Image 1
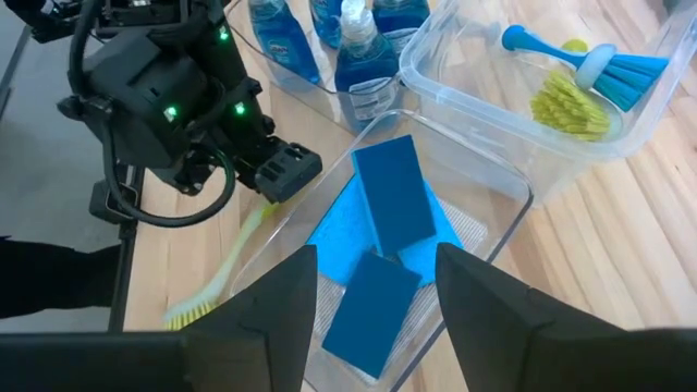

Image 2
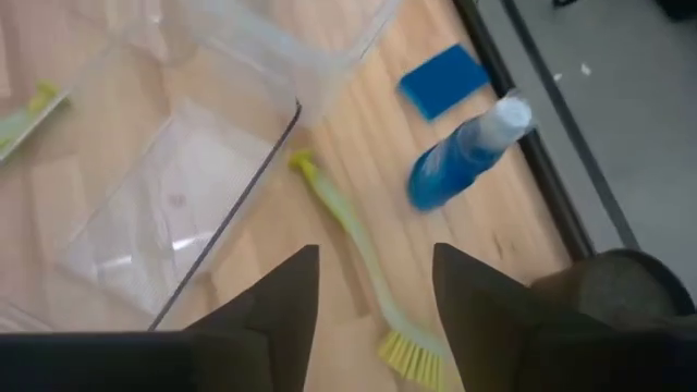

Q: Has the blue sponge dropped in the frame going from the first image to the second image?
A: No
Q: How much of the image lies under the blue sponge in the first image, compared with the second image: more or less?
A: Less
